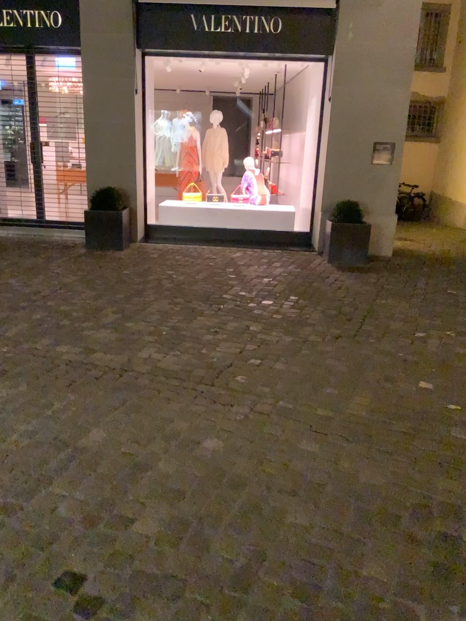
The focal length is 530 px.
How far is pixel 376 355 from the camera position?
3.74 metres

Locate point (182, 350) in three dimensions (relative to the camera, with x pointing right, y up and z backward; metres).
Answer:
(-0.36, -0.28, -3.73)

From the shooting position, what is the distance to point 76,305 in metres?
4.62

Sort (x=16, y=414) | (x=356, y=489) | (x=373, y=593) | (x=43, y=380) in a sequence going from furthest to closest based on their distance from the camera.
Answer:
(x=43, y=380), (x=16, y=414), (x=356, y=489), (x=373, y=593)

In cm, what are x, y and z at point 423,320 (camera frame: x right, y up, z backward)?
(161, -9, -445)

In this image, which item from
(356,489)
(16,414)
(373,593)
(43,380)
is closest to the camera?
(373,593)

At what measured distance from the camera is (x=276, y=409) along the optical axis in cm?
294

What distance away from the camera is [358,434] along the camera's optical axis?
2705 millimetres

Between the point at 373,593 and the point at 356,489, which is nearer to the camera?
the point at 373,593

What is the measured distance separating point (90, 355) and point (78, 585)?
203cm

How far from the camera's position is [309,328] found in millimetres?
4238

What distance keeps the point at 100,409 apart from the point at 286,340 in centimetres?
163

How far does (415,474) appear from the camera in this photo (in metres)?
2.38

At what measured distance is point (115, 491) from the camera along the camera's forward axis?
2.15 metres

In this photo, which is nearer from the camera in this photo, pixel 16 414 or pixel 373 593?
pixel 373 593

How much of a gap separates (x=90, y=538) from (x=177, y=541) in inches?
12.2

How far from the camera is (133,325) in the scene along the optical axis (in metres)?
4.19

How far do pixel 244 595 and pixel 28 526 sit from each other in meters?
0.83

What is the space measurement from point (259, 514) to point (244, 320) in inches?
95.3

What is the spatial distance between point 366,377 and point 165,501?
1735 millimetres

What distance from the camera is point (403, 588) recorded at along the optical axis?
1.73 meters

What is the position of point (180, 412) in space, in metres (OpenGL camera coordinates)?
(-0.29, -0.55, -2.86)
